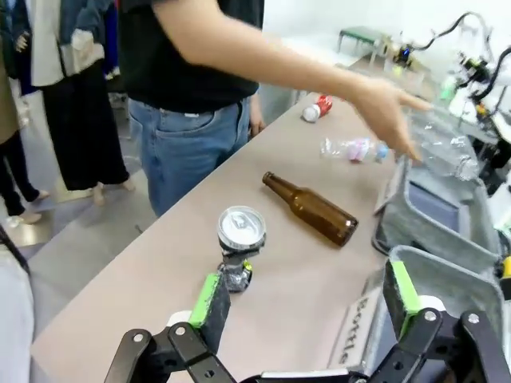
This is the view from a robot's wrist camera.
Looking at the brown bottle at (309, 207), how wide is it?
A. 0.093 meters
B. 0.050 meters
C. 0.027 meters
B.
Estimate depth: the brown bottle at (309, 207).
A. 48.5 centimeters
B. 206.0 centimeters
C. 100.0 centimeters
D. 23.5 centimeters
A.
